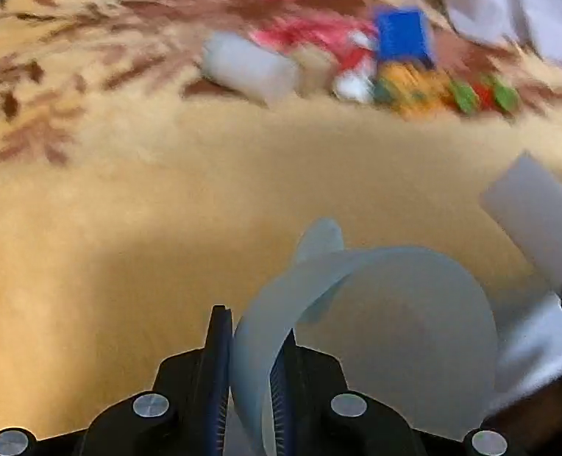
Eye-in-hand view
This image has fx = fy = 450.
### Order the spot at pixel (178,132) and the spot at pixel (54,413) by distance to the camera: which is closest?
the spot at pixel (54,413)

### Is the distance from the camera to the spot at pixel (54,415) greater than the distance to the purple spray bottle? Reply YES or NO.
no purple spray bottle visible

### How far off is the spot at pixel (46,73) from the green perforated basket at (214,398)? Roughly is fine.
can't see any green perforated basket

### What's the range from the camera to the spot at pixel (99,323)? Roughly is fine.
173 mm

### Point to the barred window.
not visible

